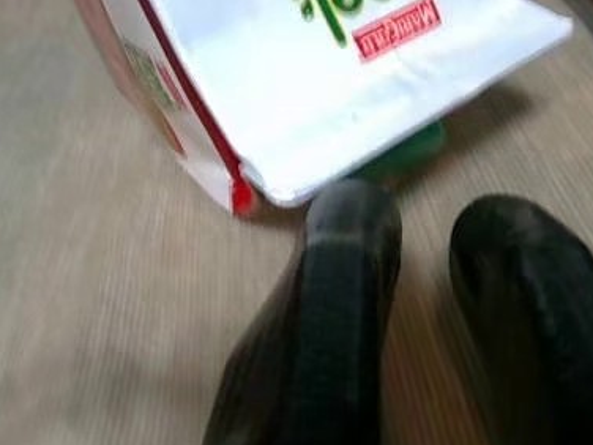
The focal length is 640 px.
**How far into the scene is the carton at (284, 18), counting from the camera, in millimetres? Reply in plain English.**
It's roughly 110 millimetres from the lens.

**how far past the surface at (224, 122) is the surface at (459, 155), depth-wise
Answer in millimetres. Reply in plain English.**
20 millimetres behind.

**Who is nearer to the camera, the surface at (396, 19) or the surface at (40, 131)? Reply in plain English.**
The surface at (396, 19) is closer.

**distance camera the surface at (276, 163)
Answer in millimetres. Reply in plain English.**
That's 109 millimetres.

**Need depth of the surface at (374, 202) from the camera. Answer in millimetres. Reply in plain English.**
Depth: 104 millimetres.

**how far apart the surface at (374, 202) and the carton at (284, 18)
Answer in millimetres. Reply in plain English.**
Straight line: 37 millimetres.

